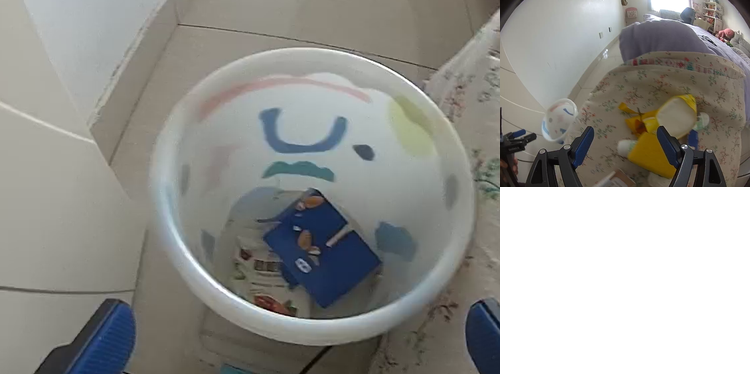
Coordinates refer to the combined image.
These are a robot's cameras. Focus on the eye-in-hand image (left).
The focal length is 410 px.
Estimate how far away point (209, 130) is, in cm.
26.8
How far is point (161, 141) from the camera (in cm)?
22.6
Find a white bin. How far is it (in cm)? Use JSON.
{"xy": [317, 198], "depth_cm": 38.4}
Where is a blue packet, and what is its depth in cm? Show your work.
Position in the image: (323, 255)
Edge pixels: (283, 211), (351, 291)
Size in pixels = √((351 - 283)² + (291 - 211)²) = 105 px
Actual size ≈ 9.7 cm
Depth = focal length · actual size / size in pixels = 410 · 9.7 / 105 = 37.9 cm
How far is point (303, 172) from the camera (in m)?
0.385
